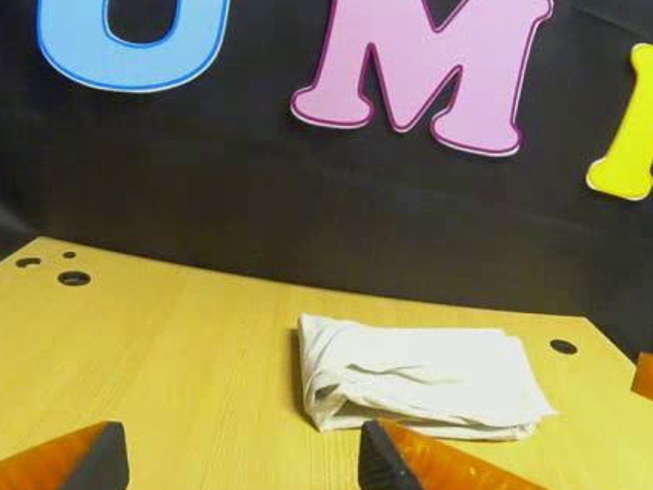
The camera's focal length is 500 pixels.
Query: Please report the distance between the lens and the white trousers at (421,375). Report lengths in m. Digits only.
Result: 0.584
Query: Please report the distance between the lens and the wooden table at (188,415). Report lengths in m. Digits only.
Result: 0.505
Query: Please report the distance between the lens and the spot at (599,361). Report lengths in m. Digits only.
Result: 0.779
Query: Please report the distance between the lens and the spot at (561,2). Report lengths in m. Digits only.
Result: 0.624
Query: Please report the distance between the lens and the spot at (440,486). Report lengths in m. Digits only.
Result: 0.116
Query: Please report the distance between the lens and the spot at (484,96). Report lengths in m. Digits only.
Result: 0.678
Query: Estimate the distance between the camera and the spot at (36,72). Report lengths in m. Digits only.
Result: 0.624
